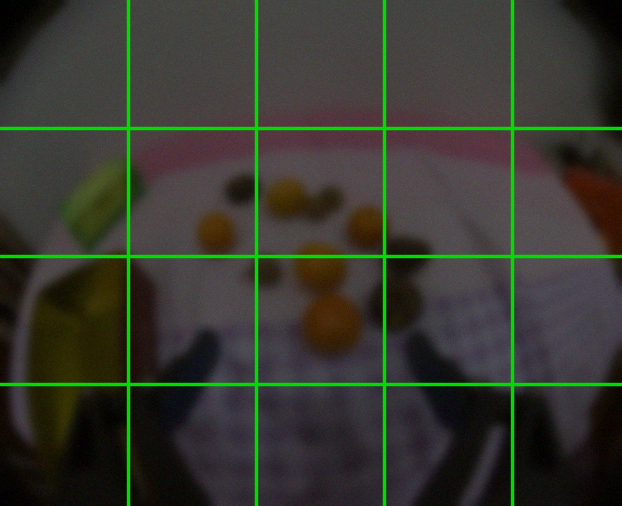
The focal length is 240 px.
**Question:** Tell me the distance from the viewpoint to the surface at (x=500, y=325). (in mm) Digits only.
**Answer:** 168

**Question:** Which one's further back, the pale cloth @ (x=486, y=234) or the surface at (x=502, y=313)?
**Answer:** pale cloth @ (x=486, y=234)

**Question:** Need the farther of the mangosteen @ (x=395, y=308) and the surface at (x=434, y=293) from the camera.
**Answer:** surface at (x=434, y=293)

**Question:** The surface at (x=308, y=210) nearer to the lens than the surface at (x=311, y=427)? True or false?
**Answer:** False

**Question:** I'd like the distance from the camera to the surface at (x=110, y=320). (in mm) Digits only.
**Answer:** 172

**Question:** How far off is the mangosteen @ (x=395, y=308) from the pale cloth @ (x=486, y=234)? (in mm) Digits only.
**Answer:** 155

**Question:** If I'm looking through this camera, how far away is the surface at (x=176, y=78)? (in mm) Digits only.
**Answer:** 287

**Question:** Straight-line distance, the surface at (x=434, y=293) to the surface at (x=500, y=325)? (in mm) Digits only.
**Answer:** 80

